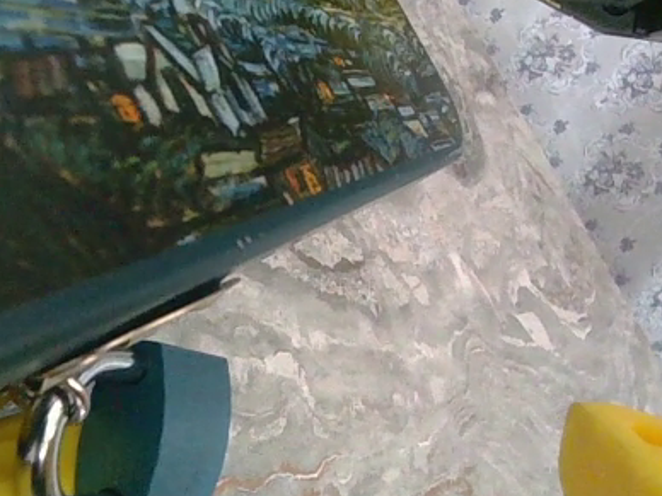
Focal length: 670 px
Is the horizontal gap from the silvery shackle at <50, 461> to the right edge bigger than half the image width?
A. no B. yes
B
In a per-half count of items, which half's total, right or left, does the silvery shackle at <50, 461> not add to?
A. left B. right
B
